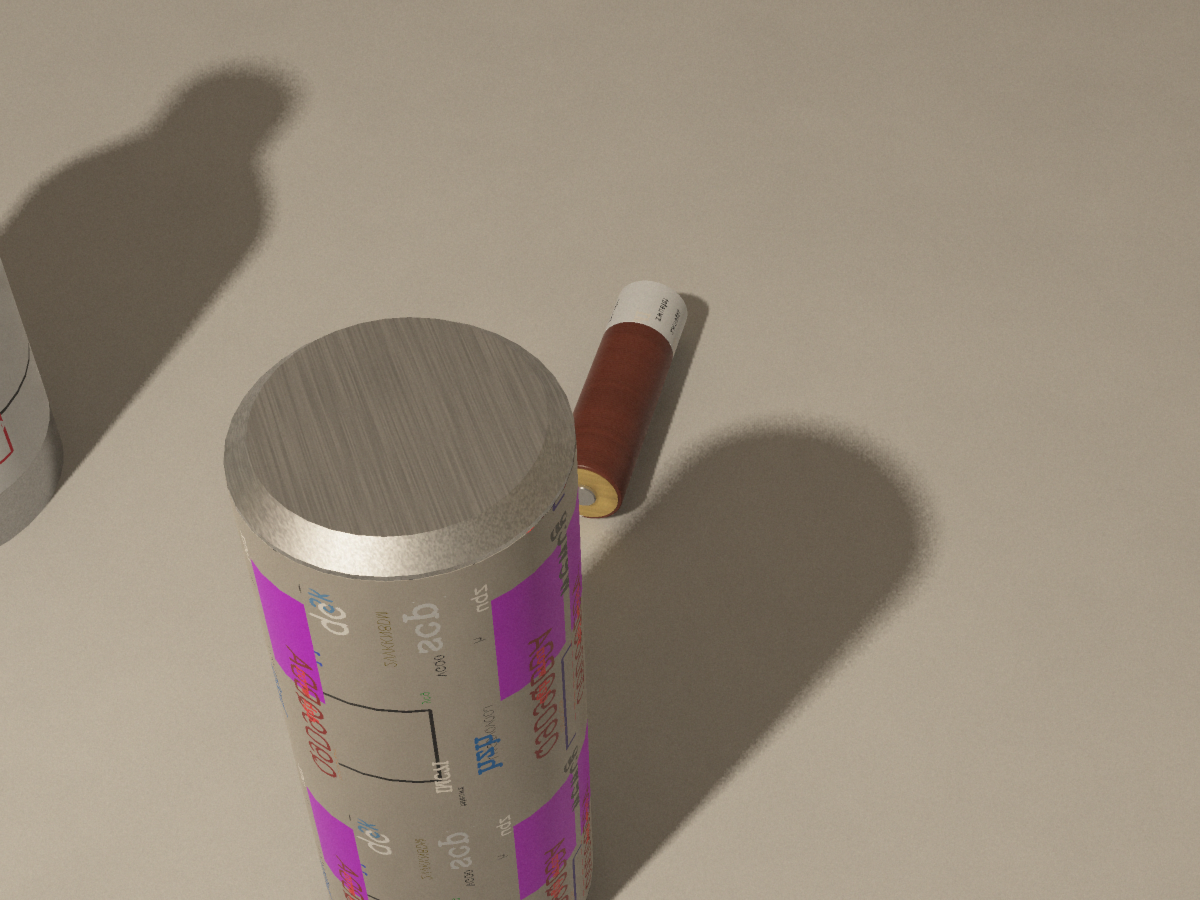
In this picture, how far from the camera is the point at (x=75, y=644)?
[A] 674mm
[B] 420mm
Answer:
B
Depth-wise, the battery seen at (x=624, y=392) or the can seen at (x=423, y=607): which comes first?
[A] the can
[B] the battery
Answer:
A
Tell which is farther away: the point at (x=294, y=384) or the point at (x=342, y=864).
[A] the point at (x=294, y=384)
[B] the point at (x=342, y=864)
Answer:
B
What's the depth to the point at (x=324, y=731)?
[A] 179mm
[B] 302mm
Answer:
B
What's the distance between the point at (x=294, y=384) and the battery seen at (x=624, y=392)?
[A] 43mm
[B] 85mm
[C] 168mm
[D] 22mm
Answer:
C
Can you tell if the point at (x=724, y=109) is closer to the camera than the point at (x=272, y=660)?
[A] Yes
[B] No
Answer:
B
